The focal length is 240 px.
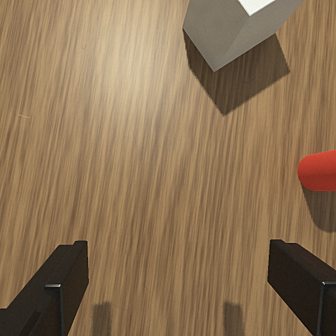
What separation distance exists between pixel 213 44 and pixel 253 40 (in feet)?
0.113

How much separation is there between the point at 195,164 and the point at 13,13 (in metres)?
0.197

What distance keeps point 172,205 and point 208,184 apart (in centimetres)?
3.4

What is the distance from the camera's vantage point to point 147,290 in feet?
0.612

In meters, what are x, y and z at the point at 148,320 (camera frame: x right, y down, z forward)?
(-0.015, 0.117, 0.185)

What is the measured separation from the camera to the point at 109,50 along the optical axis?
0.200 meters

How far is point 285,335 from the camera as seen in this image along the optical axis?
19.6cm

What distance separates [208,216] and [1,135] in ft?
0.581

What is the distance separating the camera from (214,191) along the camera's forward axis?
0.200 meters

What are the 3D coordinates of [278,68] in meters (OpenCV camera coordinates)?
(0.095, -0.086, 0.216)

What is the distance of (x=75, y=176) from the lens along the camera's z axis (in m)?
0.187

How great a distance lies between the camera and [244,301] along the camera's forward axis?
0.195m

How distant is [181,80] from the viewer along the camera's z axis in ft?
0.672

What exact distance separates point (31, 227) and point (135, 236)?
3.16 inches

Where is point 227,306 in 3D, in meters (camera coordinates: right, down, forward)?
(0.047, 0.108, 0.193)

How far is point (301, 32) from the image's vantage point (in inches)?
8.73

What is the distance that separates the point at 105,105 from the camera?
0.641 feet
